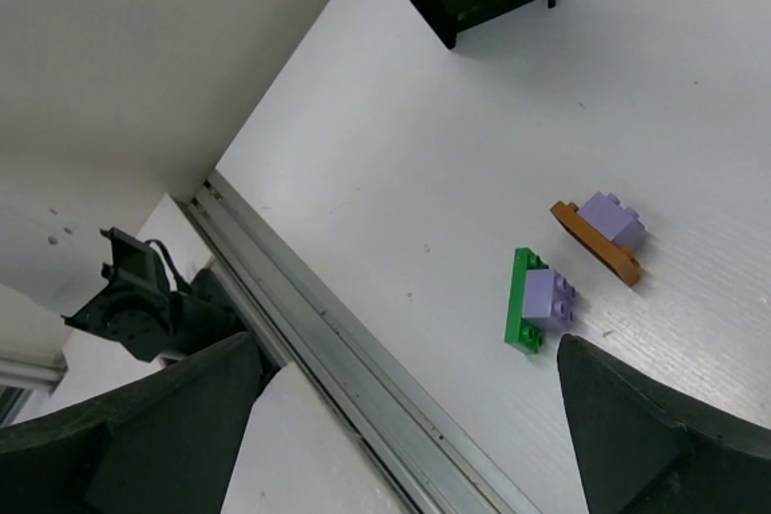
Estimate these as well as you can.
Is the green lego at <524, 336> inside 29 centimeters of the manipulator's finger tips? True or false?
true
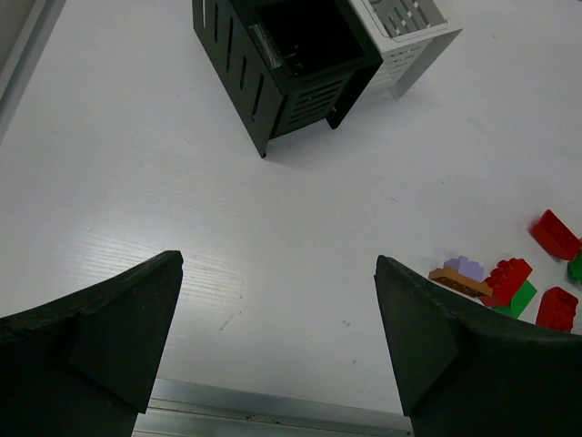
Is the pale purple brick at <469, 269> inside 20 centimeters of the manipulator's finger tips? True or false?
false
